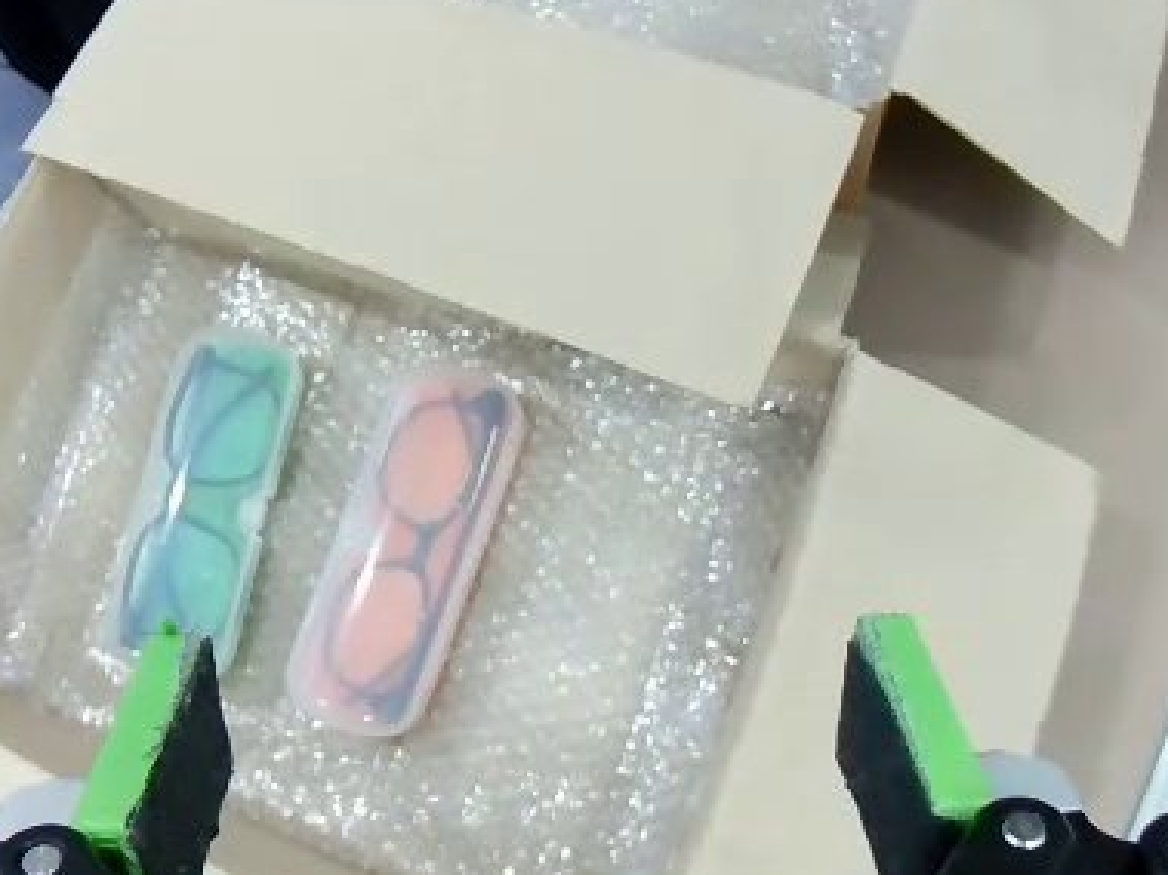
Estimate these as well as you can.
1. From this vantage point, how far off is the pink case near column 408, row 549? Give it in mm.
The camera is 490mm from the pink case near column 408, row 549.
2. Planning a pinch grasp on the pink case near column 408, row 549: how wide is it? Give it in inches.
Something like 2.6in.
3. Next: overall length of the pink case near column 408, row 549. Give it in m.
Probably 0.170m.
